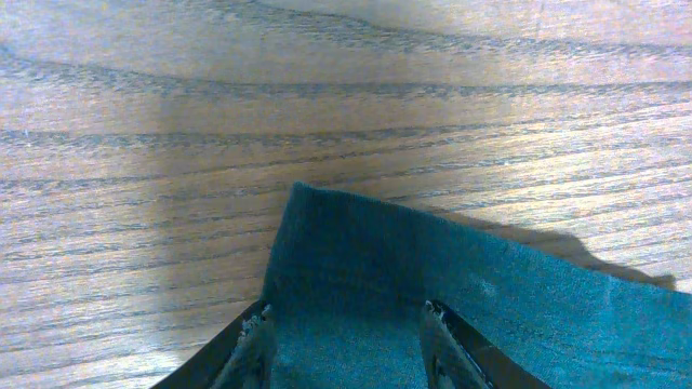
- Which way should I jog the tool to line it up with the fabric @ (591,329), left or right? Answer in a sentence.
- From the hand's current position, the fabric is to the right.
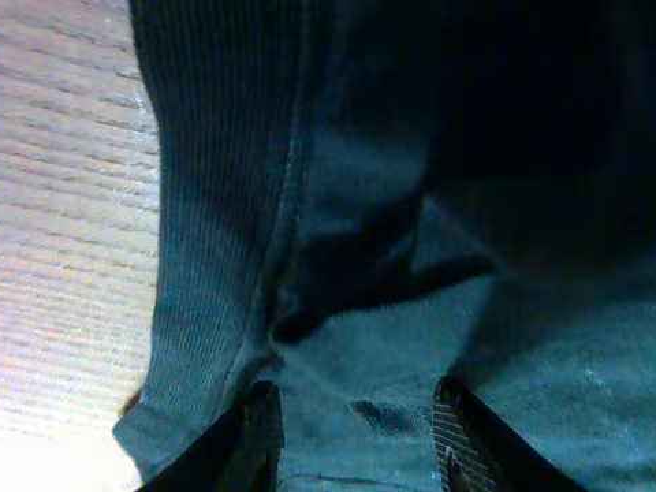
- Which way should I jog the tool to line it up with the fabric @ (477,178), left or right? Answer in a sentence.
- From the hand's current position, the fabric is to the right.
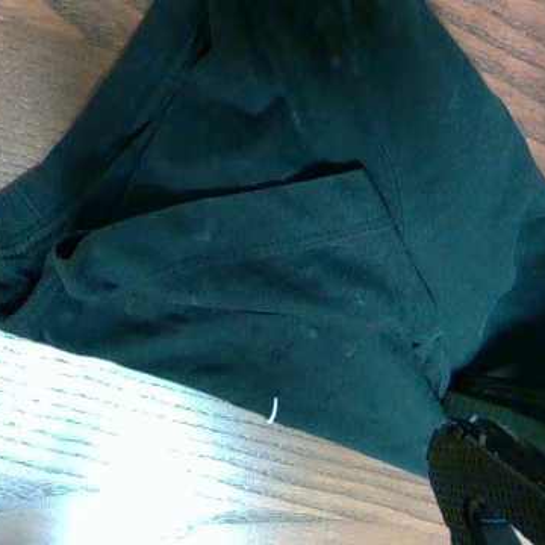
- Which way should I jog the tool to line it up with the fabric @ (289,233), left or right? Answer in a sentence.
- From the hand's current position, the fabric is to the right.
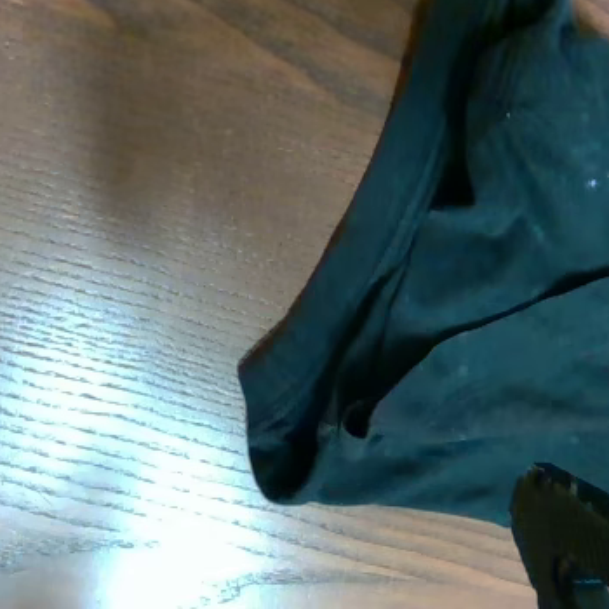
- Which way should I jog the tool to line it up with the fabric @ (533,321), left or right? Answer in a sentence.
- From the hand's current position, the fabric is to the right.
